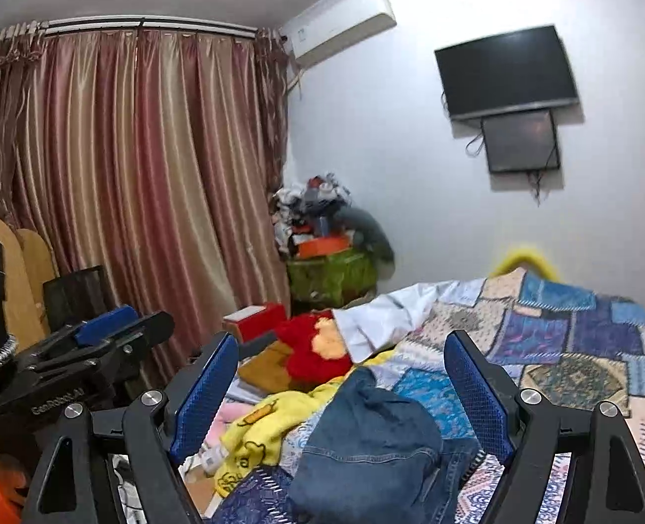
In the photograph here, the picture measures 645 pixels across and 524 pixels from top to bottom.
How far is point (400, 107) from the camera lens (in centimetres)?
169.0

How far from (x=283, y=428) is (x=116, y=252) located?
1561 mm

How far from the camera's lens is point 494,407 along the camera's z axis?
0.264 ft

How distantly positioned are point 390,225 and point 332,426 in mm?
1657

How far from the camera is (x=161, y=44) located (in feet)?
4.993

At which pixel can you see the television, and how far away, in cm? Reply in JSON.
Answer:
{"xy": [507, 71], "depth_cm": 112.6}

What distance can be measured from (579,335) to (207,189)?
206.1cm

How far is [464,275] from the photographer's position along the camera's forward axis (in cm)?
170.3

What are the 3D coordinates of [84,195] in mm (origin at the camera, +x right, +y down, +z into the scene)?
(-1376, -359, 1327)

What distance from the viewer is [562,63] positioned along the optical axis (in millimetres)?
897

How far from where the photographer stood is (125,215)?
1.511 metres

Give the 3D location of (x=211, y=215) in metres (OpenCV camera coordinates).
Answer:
(-0.744, -0.307, 1.932)

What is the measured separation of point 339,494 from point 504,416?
0.370 m

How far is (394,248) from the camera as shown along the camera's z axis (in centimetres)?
200.7

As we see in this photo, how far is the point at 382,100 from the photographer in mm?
1759

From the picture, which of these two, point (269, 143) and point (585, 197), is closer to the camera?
point (585, 197)

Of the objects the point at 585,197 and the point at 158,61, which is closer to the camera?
the point at 585,197

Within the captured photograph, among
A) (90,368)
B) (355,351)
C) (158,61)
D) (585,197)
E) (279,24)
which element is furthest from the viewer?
(279,24)
